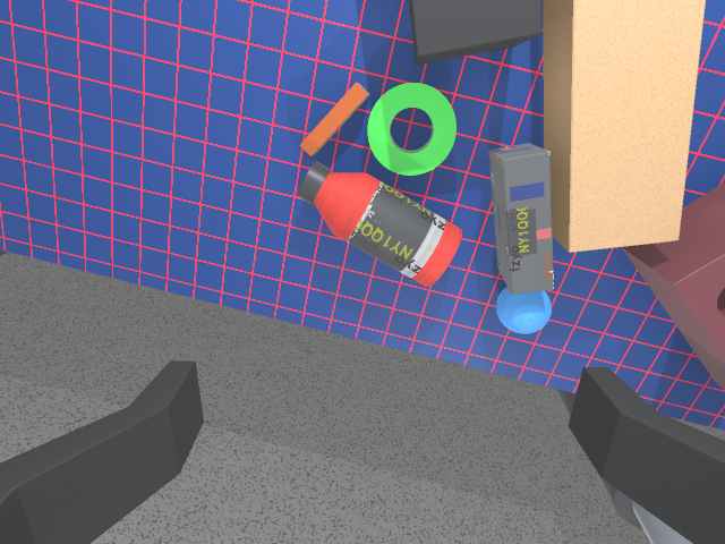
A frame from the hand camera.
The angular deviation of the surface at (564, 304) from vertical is 90°.
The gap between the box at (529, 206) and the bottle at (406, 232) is 0.028m.
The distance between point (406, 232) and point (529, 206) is 0.085m.
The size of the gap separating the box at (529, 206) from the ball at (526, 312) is 0.008m.
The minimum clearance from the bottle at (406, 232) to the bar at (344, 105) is 0.005m.
